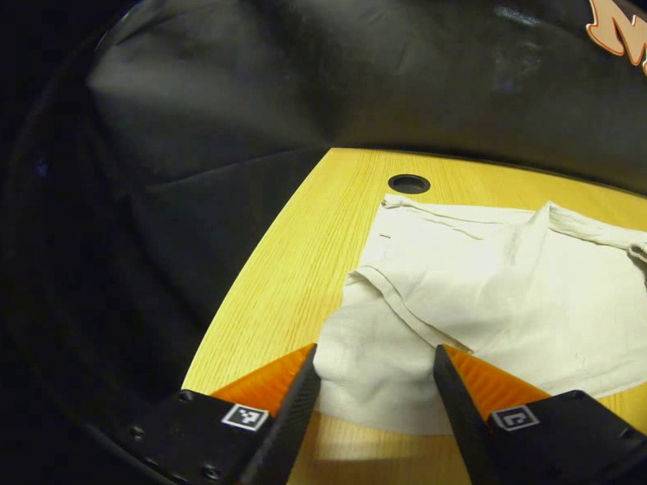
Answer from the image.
(1) Please tell me the depth of pixel (196, 158) as seen from the camera. I need it in inches. A rough figure will do.
Solution: The camera sees pixel (196, 158) at a depth of 16 inches.
(2) Please tell me the depth of pixel (298, 142) as seen from the camera. I need it in inches. A rough figure will do.
Solution: The camera sees pixel (298, 142) at a depth of 17 inches.
(3) Please tell me the depth of pixel (352, 220) as seen from the camera. I need it in inches. A rough figure will do.
Solution: The camera sees pixel (352, 220) at a depth of 11 inches.
